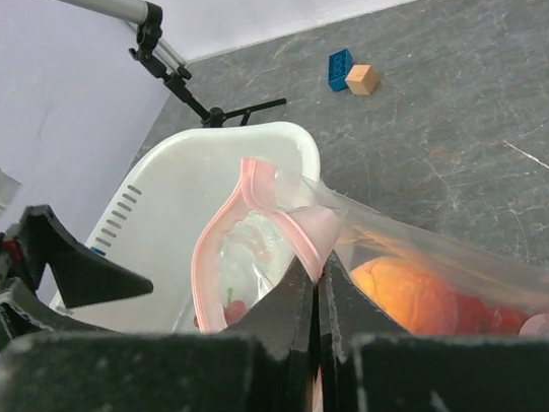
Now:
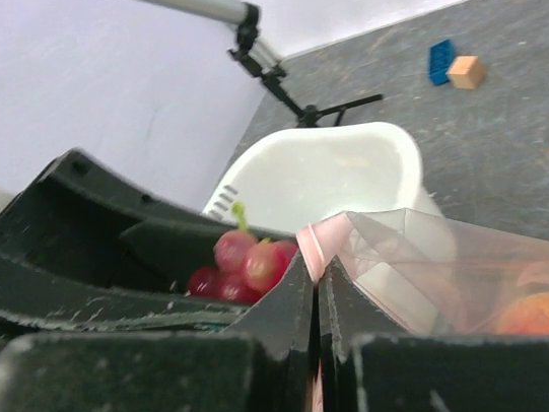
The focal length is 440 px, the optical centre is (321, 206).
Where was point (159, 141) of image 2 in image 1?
[52, 143]
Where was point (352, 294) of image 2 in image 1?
on the gripper
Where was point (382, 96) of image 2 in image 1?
[285, 101]
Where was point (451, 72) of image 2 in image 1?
[348, 79]
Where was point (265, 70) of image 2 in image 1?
[169, 71]
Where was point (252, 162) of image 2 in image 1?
[156, 162]
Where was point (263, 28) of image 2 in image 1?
[165, 30]
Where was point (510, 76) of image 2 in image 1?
[400, 84]
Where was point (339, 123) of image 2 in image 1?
[244, 124]
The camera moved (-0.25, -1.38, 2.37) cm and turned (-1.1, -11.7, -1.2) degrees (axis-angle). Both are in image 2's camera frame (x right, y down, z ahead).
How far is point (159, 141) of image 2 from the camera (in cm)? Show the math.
Same point in image 1: (52, 143)
Lens distortion: small
Corrected for the turn = (52, 143) rotated by (1.1, 11.7, 1.2) degrees = (164, 136)
Shift in x = 164 - 159 = 5 px, too small to triangulate
Depth ~ 87.8 cm
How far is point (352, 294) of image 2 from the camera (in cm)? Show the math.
Same point in image 1: it moves with the camera, so can't triangulate
Depth ~ 10.1 cm
